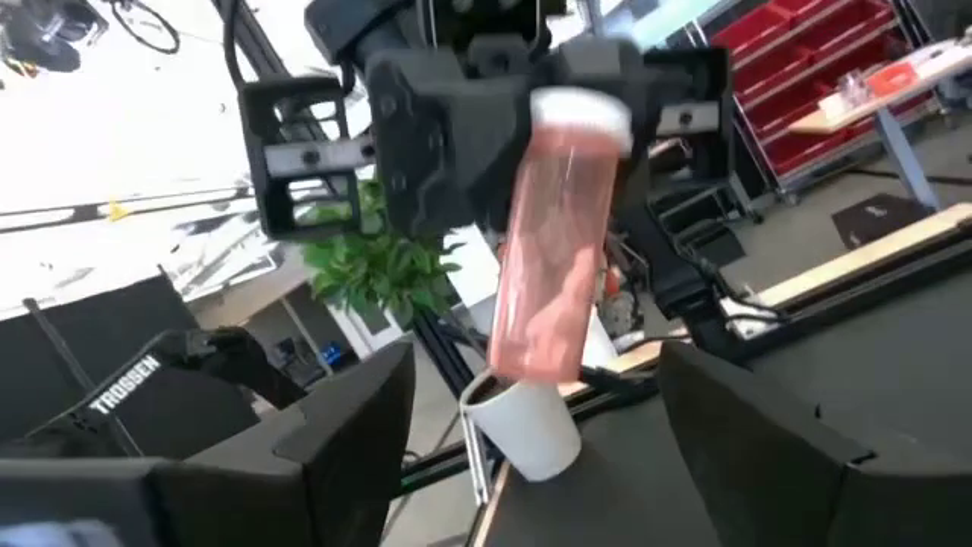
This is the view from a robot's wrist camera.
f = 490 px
Operator: Is the arm lined up on the pink medicine bottle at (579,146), give or take 2 centimeters? Return a boolean.
Robot: false
Operator: How much should the hand move up or down, in its own frame, to line up with the white cap? Reply in plain English.
Robot: Viewed through the wrist-mounted camera, the white cap is displaced vertically from the gripper's boresight by 5 centimeters up.
Operator: how far ahead of the gripper tips is the white cap along its axis
Reply in plain English.
Robot: Along the gripper's pointing direction, the white cap lies ahead of the fingertips by 2 centimeters.
